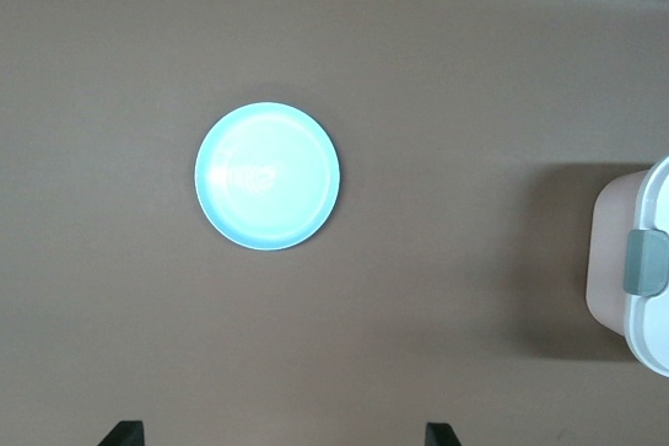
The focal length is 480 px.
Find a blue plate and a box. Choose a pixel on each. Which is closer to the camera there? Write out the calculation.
Blue plate: at (268, 175), depth ≈ 61.6 cm
Box: at (654, 264), depth ≈ 46.1 cm
Depths: 46.1 < 61.6
Closer to the camera: box
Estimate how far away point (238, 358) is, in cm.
65.7
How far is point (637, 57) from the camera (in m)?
0.583
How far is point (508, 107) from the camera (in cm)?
59.8
